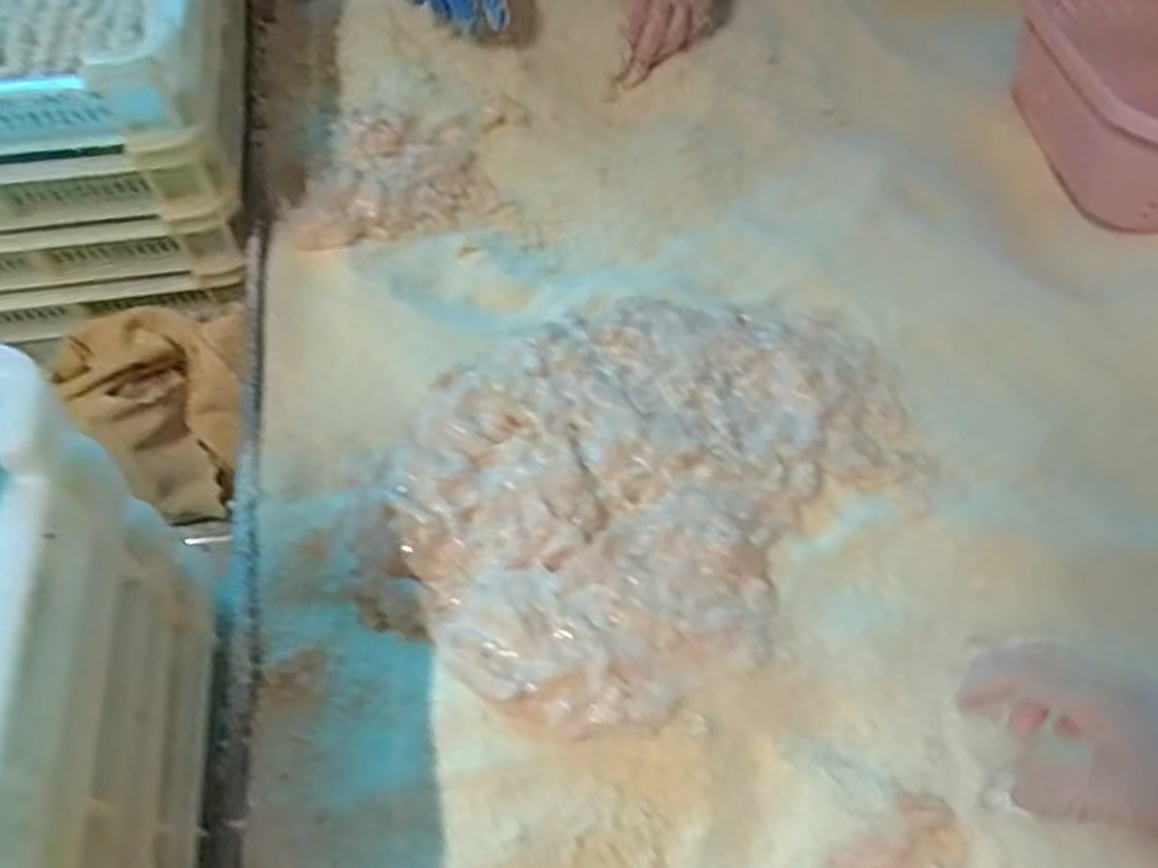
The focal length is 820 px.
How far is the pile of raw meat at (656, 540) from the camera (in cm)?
53.6
